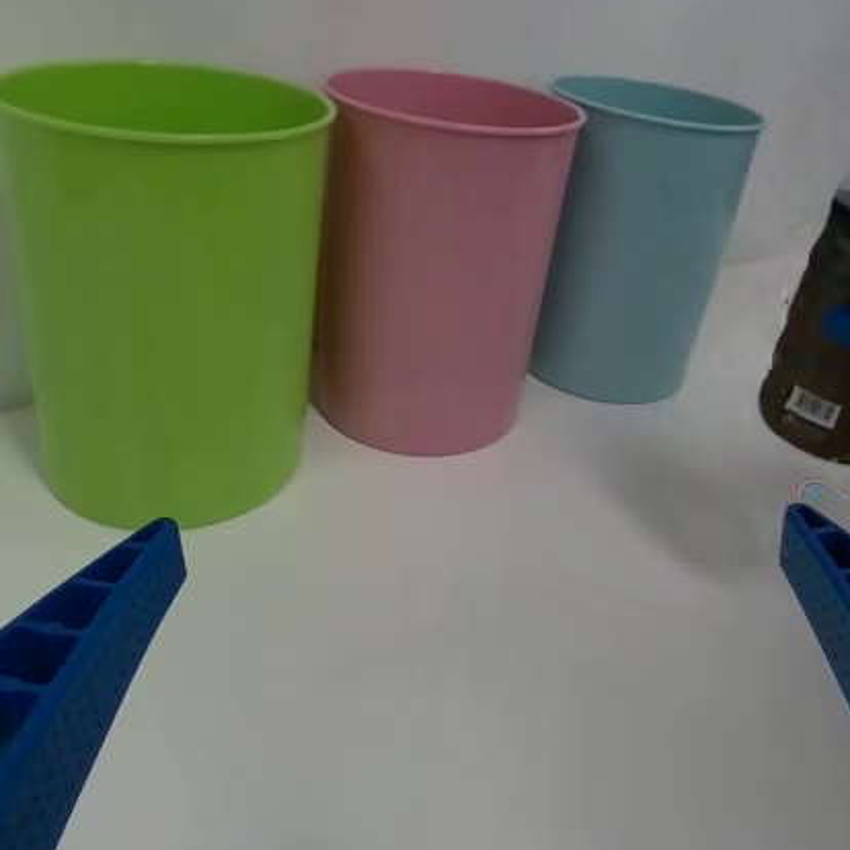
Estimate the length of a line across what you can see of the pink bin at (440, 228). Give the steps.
Physical size ≈ 26.5 cm
Edges: (420, 452), (458, 76)
Size in pixels = √((458 - 420)² + (452 - 76)²) = 378 px
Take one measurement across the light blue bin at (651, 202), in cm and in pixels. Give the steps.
Physical size ≈ 26.5 cm
Edges: (615, 400), (660, 85)
Size in pixels = √((660 - 615)² + (400 - 85)²) = 318 px
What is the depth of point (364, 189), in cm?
45.5
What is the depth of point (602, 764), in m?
0.338
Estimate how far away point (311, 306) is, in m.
0.435
